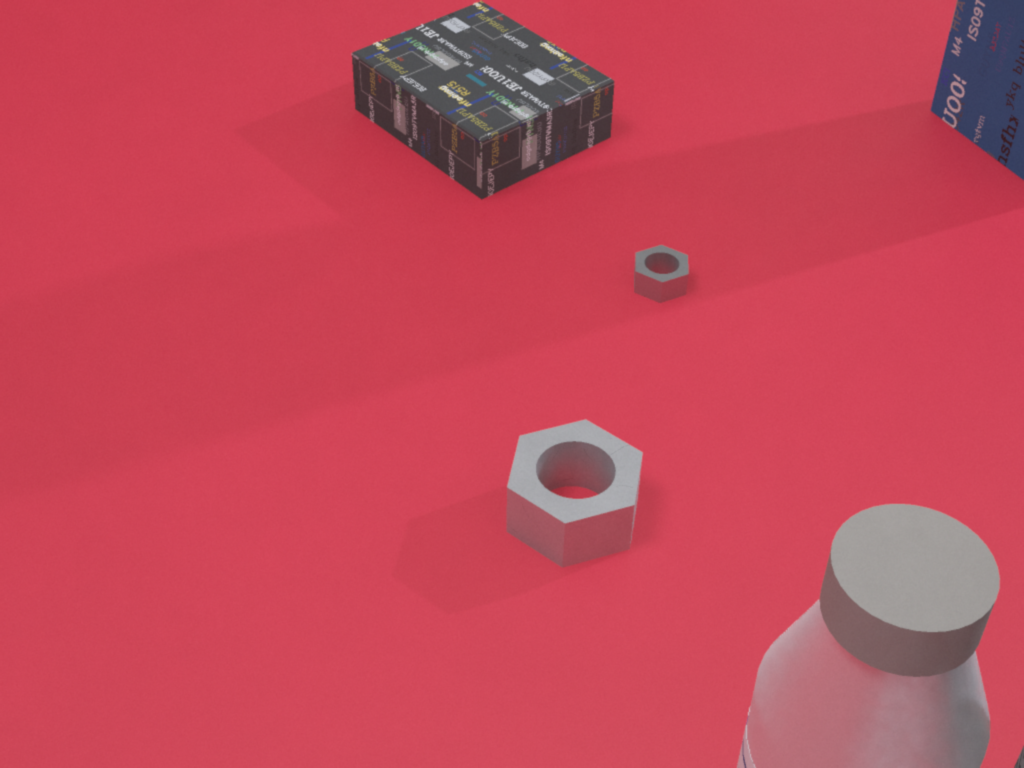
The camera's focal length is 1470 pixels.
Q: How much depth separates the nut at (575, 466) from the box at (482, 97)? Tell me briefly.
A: Looks like 12.1 cm.
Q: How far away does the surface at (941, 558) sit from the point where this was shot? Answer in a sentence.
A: The surface at (941, 558) sits about 26.6 cm away.
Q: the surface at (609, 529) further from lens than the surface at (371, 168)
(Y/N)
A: N
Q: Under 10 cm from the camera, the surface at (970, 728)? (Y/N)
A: N
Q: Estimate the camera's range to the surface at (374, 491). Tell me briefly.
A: 46.6 cm or so.
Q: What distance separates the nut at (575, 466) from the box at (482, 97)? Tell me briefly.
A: Around 18.8 cm.
